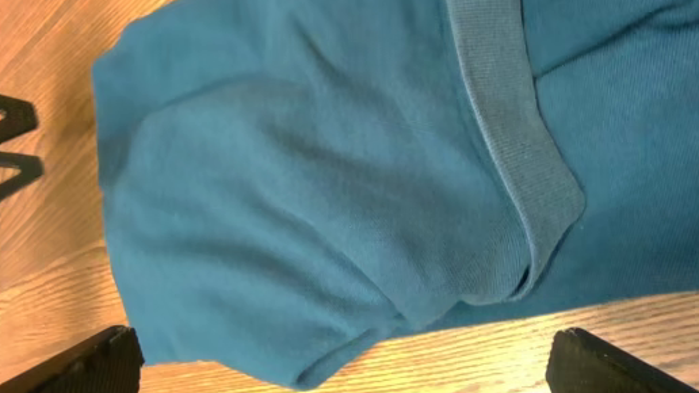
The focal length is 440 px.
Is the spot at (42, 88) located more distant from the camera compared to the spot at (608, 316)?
Yep.
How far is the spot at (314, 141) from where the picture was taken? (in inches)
8.5 in.
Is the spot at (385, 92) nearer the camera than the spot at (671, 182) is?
Nope.
